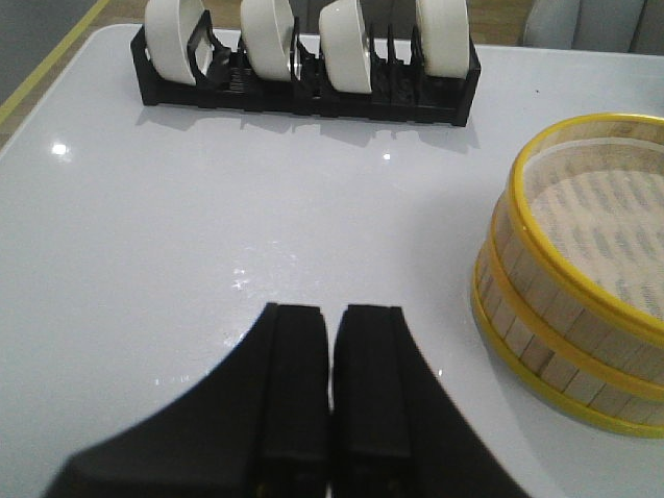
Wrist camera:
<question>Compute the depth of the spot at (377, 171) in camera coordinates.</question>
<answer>57.3 centimeters</answer>
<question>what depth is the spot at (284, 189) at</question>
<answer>54.4 centimeters</answer>
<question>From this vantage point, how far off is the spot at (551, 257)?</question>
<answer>31.6 centimeters</answer>
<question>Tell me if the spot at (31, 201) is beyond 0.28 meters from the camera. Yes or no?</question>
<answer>yes</answer>
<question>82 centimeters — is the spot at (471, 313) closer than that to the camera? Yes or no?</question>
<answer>yes</answer>
